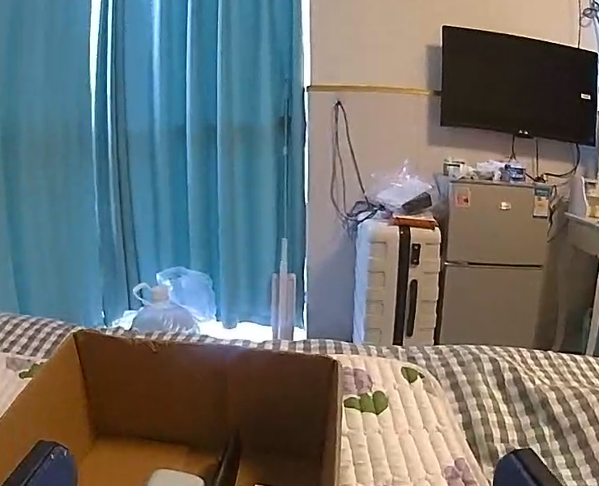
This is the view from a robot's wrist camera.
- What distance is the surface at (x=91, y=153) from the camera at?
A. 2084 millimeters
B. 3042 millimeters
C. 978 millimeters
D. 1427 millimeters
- A
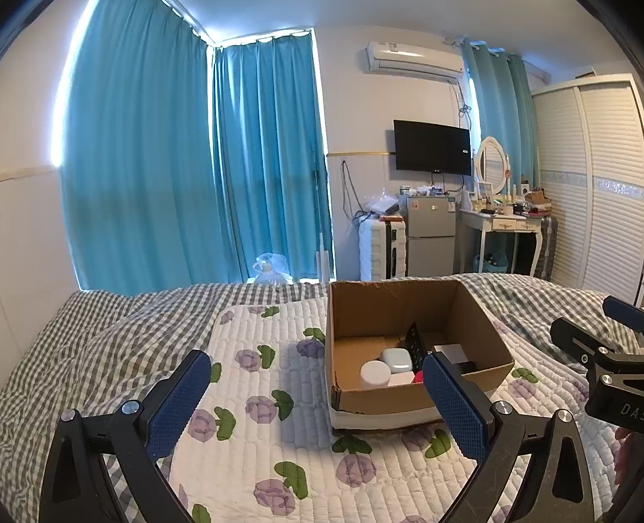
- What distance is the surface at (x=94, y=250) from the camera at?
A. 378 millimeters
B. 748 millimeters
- B
